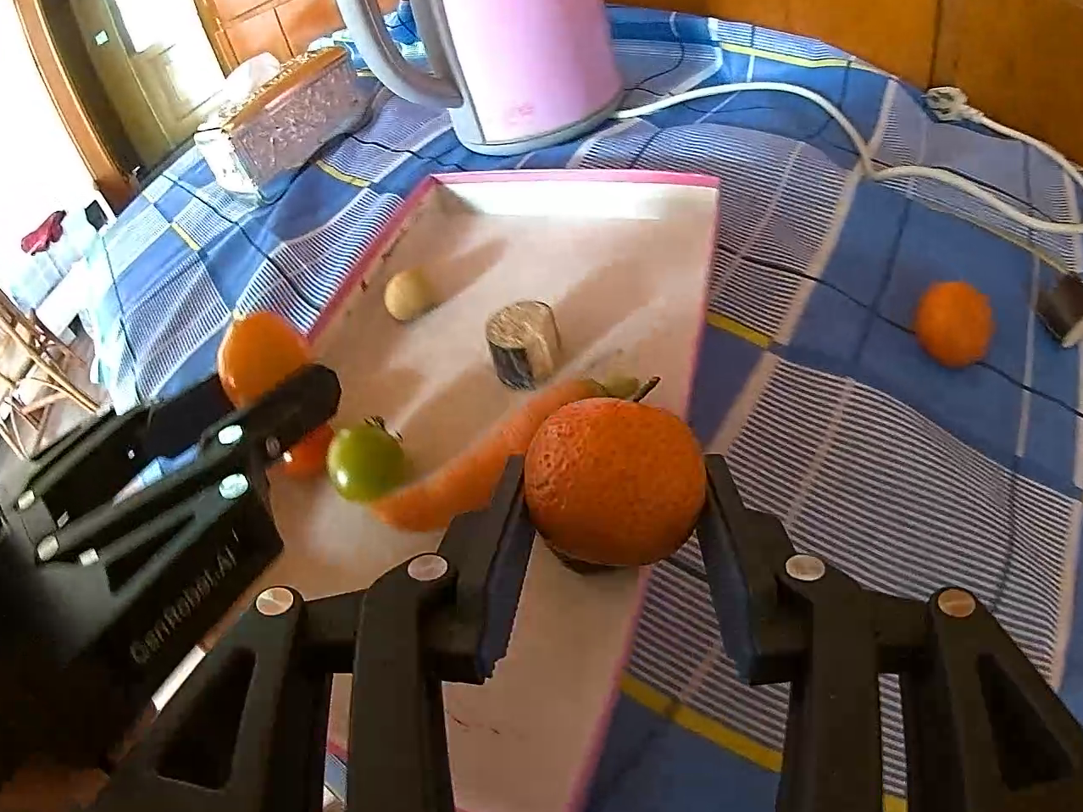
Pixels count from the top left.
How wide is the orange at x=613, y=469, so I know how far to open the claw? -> Approx. 3.5 centimeters.
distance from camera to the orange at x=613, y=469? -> Approx. 9.4 centimeters.
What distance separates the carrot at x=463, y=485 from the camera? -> Approx. 18.2 centimeters.
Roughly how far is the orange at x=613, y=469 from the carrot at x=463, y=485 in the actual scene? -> Approx. 10.9 centimeters.
